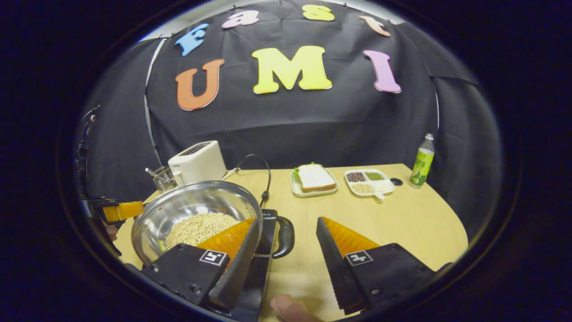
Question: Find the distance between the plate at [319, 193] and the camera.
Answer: about 0.417 m

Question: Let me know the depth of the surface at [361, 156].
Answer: about 0.684 m

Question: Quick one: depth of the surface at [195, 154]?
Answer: about 0.387 m

